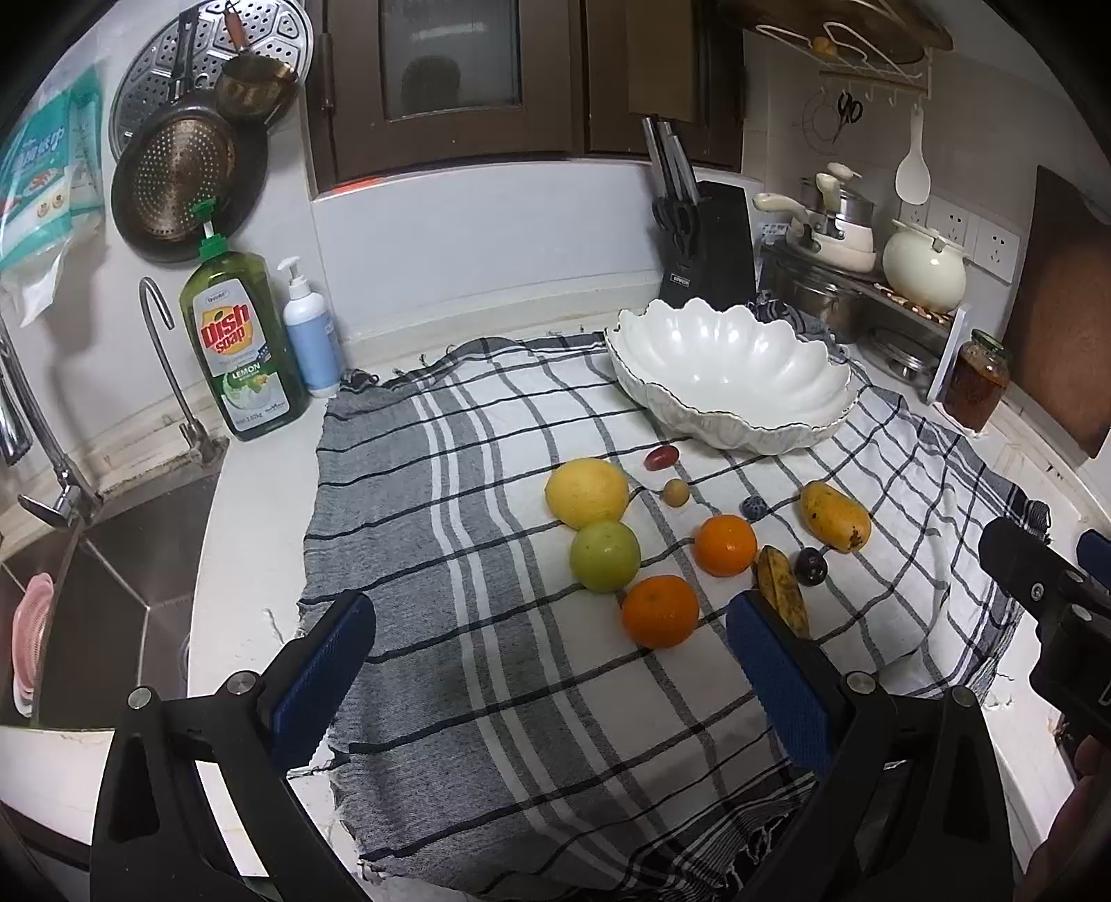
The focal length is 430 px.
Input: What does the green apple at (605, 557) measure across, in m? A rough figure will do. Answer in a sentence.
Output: Width-wise, the green apple at (605, 557) comes in at 0.05 meters.
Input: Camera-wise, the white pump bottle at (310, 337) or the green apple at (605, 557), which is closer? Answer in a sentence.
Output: Comparing the white pump bottle at (310, 337) and the green apple at (605, 557), the smaller distance from the camera belongs to the green apple.
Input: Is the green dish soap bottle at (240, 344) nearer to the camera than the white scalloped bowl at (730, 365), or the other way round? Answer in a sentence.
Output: Comparing the white scalloped bowl at (730, 365) and the green dish soap bottle at (240, 344), the smaller distance from the camera belongs to the green dish soap bottle.
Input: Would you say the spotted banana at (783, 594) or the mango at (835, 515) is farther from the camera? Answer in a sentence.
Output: Of the spotted banana at (783, 594) and the mango at (835, 515), the one sitting further away is the mango.
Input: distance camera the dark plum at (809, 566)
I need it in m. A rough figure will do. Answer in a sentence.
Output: Relative to the camera, the dark plum at (809, 566) sits at a depth of 0.27 meters.
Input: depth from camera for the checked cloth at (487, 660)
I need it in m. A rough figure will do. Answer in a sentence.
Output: Along the camera's viewing axis, the checked cloth at (487, 660) is 0.25 meters out.
